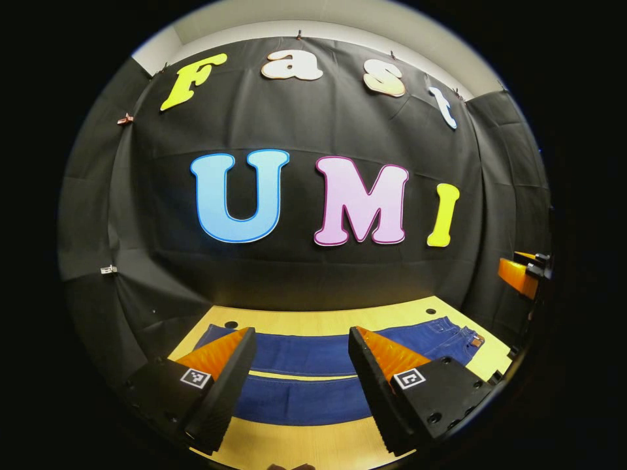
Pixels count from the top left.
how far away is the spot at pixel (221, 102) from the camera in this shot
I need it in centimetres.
The spot at pixel (221, 102) appears at a camera distance of 45.4 cm.
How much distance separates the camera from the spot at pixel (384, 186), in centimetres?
In this image, the depth of the spot at pixel (384, 186) is roughly 58.9 cm.
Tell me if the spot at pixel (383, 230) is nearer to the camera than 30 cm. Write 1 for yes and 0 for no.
0
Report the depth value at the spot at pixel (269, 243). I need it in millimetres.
Relative to the camera, the spot at pixel (269, 243) sits at a depth of 590 mm.
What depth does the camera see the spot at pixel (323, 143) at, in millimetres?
Along the camera's viewing axis, the spot at pixel (323, 143) is 538 mm out.
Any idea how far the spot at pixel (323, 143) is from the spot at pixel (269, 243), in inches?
The actual distance between the spot at pixel (323, 143) and the spot at pixel (269, 243) is close to 14.2 in.
